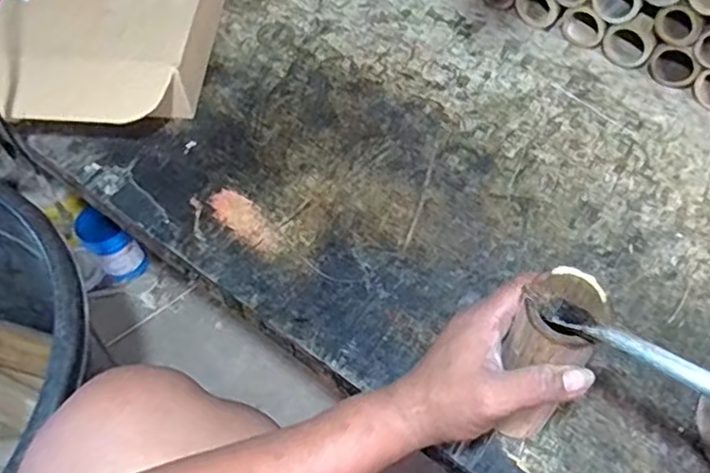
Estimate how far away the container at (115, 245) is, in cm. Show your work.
Endpoints: (78, 214), (139, 276)
Real size ≈ 15.5 cm
Size in the image = sqrt((139 - 78)^2 + (276 - 214)^2) = 87 px
Focal length ≈ 650 px
Depth = focal length * real size / size in the image = 650 * 15.5 / 87 = 115.8 cm
